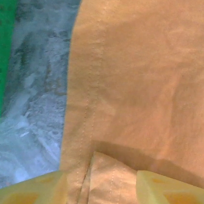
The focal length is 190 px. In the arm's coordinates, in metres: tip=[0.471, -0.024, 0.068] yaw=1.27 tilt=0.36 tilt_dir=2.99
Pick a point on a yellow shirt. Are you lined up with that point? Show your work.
Yellow shirt: at (159, 75)
Where the gripper would land: (104, 151)
Gap right in the picture ≈ 0.038 m
Gap up in the picture ≈ 0.055 m
Picture right, in the arm's axes = (cos(yaw), sin(yaw)) = (cos(1.27), sin(1.27)) = (0.296, 0.955)
Picture up, in the arm's axes = (-sin(yaw), cos(yaw)) = (-0.955, 0.296)
Move = gap right * picture right + gap up * picture up = 0.038 * (0.296, 0.955) + 0.055 * (-0.955, 0.296) = (-0.041, 0.053) m
Target = tip + move = (0.471, -0.024) + (-0.041, 0.053) = (0.430, 0.029) m
Distance to move = sqrt((-0.041)^2 + 0.053^2) = 0.067 m
Lined up (within 0.02 m)? 0.067 >= 0.02, so no
